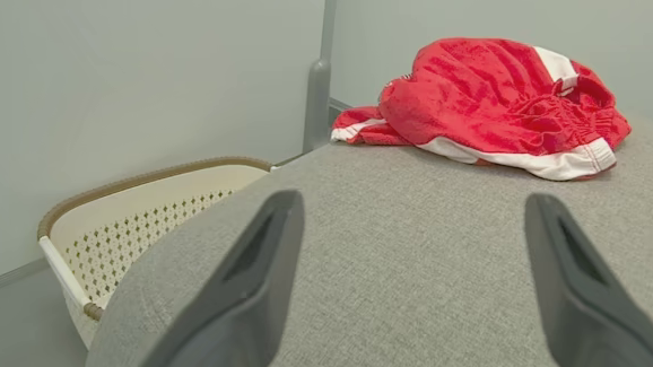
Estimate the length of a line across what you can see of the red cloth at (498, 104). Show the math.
True size: about 20.8 cm
Endpoints: (389, 84), (630, 128)
Size in the image = sqrt((630 - 389)^2 + (128 - 84)^2) = 245 px
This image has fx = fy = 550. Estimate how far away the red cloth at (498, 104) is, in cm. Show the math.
Distance from the camera = focal length * true size / size in the image = 550 * 20.8 / 245 = 46.7 cm
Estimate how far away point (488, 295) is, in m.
0.295
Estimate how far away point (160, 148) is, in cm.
72.1
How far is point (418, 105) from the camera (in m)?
0.409
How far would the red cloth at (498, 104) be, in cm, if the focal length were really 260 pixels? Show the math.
Distance from the camera = focal length * true size / size in the image = 260 * 20.8 / 245 = 22.1 cm
